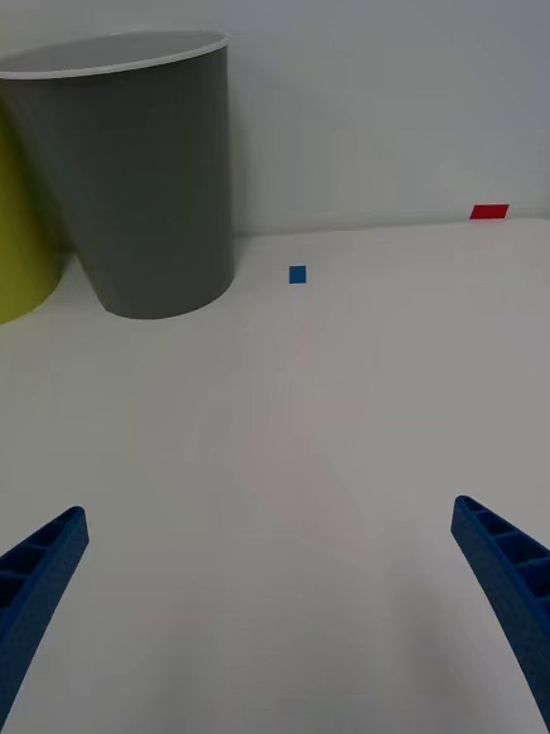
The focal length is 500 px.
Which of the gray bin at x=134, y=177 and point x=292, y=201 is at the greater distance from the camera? That would be point x=292, y=201.
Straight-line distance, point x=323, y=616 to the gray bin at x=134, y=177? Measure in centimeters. Roughly 34.9 cm in a straight line.
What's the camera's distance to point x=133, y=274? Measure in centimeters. Its depth is about 46.6 cm.
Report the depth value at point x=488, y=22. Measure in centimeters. The depth is 49.2 cm.
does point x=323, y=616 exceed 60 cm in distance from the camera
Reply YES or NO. NO
